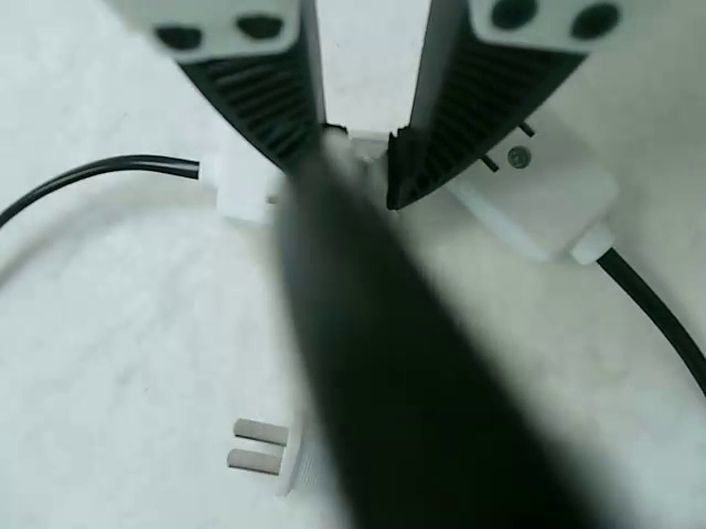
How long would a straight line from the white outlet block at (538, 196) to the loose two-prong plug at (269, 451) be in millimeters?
92 mm.
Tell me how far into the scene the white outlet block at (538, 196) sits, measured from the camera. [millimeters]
123 mm.
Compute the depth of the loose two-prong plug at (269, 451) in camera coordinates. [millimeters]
126 mm.
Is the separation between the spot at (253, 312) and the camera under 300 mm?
Yes.
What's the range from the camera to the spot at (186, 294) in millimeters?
132 mm.
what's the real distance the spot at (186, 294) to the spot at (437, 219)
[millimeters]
68 mm.
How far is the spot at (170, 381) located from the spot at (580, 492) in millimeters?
104 mm.
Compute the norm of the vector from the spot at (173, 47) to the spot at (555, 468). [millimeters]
117 mm.
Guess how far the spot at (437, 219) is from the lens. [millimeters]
128 mm.
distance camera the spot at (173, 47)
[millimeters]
78 mm.
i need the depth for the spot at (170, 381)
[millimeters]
130 mm.
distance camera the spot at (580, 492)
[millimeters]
117 mm.
